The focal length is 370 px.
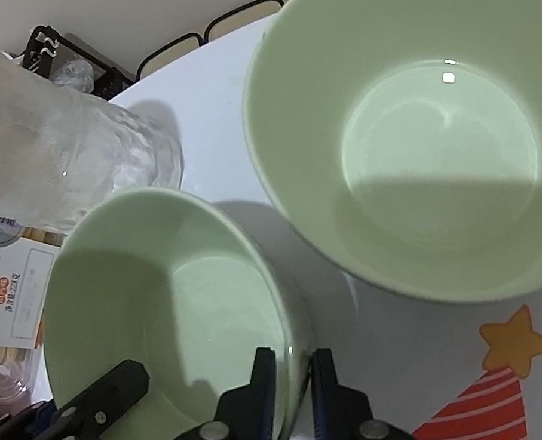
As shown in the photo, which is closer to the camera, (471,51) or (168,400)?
(471,51)

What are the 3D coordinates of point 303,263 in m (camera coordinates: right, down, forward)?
(0.014, 0.019, 0.157)

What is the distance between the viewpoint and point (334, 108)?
0.476ft

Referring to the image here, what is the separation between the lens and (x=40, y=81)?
12.9cm

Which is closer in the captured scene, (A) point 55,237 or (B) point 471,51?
(B) point 471,51

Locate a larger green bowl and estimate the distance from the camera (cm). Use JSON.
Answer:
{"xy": [444, 131], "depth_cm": 14.2}

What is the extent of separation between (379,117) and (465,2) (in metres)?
0.065

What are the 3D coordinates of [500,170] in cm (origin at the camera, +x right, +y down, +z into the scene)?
(9.3, -2.3, 12.9)

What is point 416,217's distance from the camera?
0.141 m

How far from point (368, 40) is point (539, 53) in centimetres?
6.6

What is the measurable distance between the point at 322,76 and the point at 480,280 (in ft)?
0.300

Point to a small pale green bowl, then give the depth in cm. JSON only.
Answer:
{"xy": [170, 310], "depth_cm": 17.2}

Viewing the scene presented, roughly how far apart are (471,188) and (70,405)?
0.588 ft

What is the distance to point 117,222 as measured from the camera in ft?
0.457

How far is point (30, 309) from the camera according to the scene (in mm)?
217

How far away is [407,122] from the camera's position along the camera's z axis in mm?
149

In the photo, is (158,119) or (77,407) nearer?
(77,407)

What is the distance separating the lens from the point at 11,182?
121mm

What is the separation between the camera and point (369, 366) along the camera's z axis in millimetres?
137
